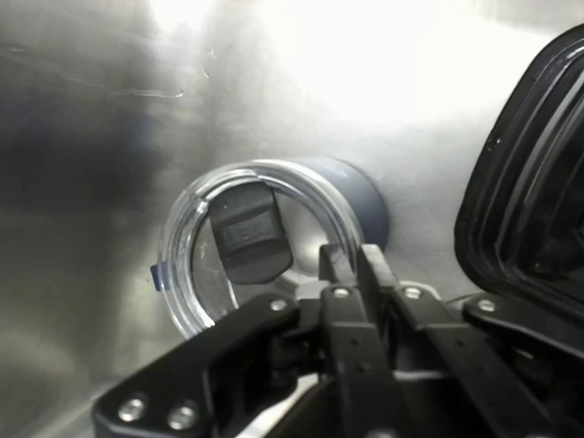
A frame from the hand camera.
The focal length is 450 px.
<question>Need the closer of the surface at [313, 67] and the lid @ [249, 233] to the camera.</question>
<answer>the lid @ [249, 233]</answer>
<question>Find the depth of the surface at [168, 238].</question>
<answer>approximately 205 millimeters</answer>
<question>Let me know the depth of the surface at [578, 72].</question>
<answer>approximately 214 millimeters</answer>
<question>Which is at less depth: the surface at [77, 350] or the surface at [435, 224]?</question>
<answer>the surface at [435, 224]</answer>
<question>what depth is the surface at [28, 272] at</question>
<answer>approximately 263 millimeters</answer>
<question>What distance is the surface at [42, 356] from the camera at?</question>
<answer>approximately 293 millimeters</answer>
